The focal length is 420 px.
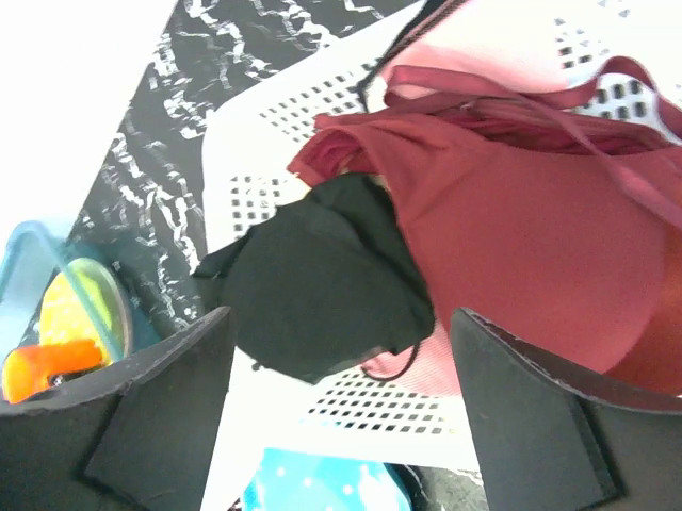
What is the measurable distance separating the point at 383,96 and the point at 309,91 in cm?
5.0

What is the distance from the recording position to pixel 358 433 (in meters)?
0.275

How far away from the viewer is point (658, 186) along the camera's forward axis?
19.6cm

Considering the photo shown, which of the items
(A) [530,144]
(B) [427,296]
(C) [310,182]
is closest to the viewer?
(A) [530,144]

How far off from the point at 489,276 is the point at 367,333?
0.089 meters

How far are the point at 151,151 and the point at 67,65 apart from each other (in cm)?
13.2

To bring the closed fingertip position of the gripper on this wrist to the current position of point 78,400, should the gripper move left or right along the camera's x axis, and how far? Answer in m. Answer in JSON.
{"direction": "left", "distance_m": 0.042}

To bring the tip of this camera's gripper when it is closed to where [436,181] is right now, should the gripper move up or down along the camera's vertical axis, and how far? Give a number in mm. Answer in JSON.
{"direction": "up", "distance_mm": 65}

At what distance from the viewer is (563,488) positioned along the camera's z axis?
7.3 centimetres

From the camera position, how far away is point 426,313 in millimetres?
265

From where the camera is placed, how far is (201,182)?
0.496 meters

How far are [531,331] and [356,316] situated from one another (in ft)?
0.358

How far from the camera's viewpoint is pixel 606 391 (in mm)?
73

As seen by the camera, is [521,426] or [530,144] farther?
[530,144]

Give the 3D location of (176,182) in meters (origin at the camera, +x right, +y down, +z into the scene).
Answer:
(-0.212, -0.097, 0.521)

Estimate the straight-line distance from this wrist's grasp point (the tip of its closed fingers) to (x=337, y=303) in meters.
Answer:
0.139

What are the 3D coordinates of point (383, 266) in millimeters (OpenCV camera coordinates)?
(24, 4, 270)

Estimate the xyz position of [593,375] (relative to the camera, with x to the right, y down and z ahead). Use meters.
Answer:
(0.050, 0.023, 0.084)

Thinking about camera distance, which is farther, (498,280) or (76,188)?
(76,188)

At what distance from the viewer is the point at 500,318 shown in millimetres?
236

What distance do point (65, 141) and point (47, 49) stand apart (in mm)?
123

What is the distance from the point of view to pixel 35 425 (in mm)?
53

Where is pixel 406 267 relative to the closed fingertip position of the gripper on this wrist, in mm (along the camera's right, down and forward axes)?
(40, -15, 115)

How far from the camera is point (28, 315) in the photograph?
27.55 inches

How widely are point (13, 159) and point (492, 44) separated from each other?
0.598 metres

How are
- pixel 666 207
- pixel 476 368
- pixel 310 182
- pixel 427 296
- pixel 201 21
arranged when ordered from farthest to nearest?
1. pixel 201 21
2. pixel 310 182
3. pixel 427 296
4. pixel 666 207
5. pixel 476 368

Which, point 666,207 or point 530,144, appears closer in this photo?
point 666,207
